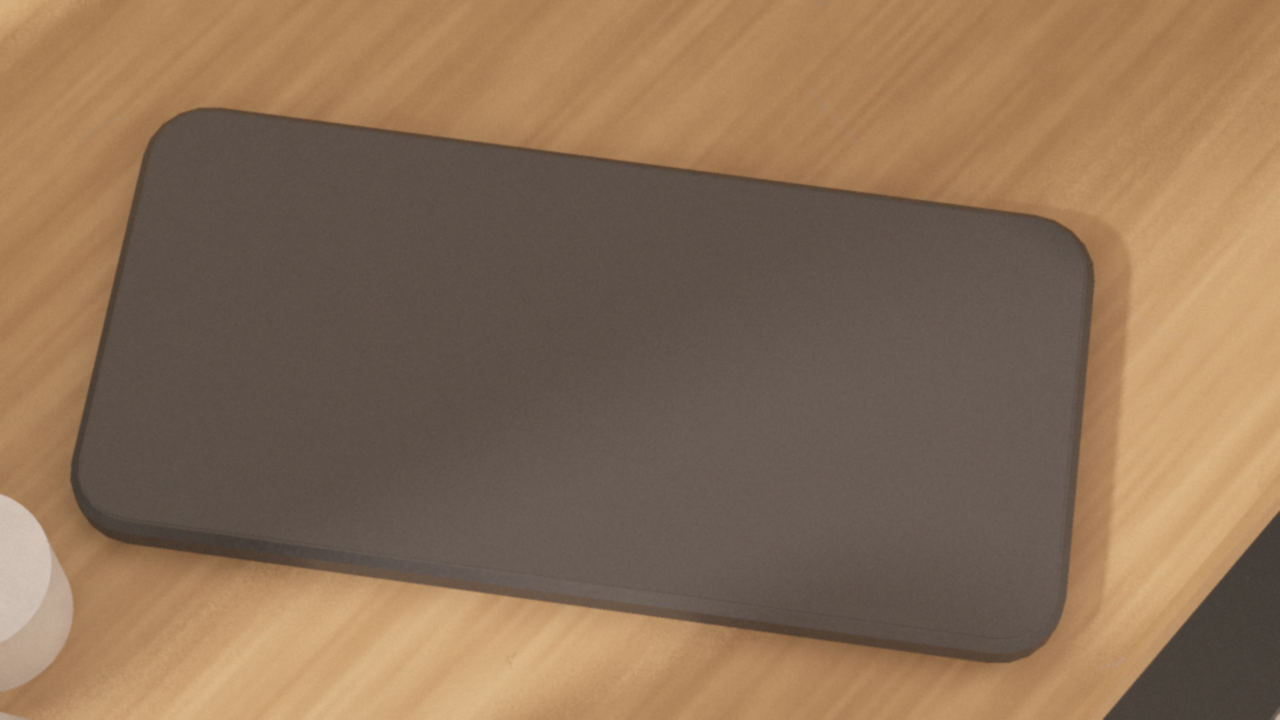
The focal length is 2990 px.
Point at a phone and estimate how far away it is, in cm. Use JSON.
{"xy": [593, 384], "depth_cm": 48.7}
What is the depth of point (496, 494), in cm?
47.9
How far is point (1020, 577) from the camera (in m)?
0.475
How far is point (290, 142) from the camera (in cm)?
50.4
